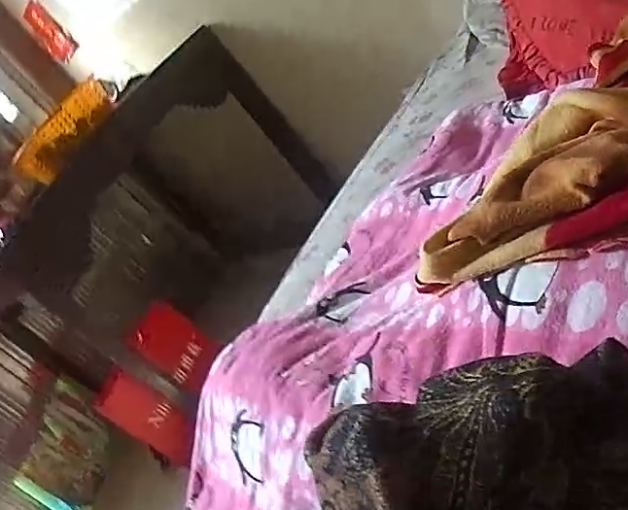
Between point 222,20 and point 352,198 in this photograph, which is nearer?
point 352,198

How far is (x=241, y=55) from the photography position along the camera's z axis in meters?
1.664

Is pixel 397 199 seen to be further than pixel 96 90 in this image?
No

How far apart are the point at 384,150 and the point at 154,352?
1.020 m

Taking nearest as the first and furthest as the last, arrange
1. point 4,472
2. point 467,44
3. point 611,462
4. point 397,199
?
point 611,462 < point 397,199 < point 467,44 < point 4,472

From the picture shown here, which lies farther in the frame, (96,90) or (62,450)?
(62,450)

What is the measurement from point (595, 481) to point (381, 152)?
1.996ft

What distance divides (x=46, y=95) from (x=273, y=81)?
102.7 centimetres

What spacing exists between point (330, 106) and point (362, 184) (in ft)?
3.295

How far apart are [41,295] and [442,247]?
3.973 feet

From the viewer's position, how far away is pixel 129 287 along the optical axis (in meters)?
2.330

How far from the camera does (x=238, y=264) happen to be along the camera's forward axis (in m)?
2.389

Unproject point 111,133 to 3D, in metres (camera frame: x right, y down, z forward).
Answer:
(-0.529, -0.325, 1.462)

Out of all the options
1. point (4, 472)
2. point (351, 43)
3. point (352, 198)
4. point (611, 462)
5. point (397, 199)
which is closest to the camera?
point (611, 462)

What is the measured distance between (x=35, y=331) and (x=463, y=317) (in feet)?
6.652

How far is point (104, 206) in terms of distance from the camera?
228.8 centimetres

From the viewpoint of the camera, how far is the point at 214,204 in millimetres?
2319

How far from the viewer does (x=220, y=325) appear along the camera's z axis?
2.116 metres

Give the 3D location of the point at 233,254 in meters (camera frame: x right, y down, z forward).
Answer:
(-0.333, -0.013, 2.480)

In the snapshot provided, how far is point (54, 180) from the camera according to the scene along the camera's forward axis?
1358 millimetres

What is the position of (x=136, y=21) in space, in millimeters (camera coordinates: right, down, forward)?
(-601, -750, 1762)

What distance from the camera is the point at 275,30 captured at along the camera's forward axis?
153.3cm

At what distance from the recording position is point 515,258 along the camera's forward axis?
27.7 cm
